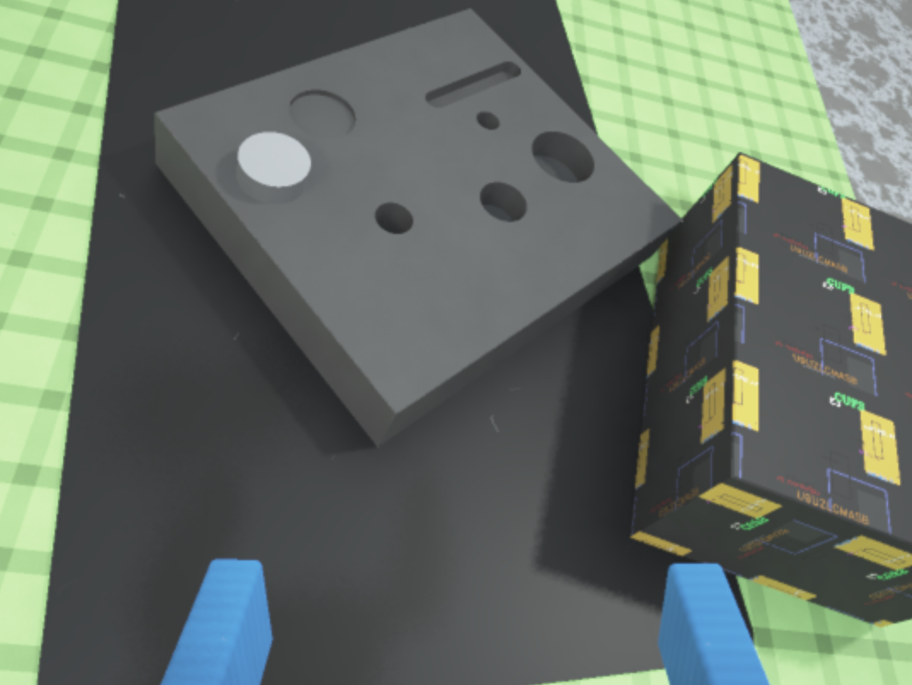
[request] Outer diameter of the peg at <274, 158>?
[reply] 3.4 centimeters
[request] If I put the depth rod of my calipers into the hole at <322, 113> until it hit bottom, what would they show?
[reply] 0.4 centimeters
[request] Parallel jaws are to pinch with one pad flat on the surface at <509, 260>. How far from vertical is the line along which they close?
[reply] 0°
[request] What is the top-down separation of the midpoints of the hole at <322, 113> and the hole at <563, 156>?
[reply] 13.9 centimeters
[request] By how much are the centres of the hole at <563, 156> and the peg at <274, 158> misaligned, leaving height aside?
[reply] 16.9 centimeters
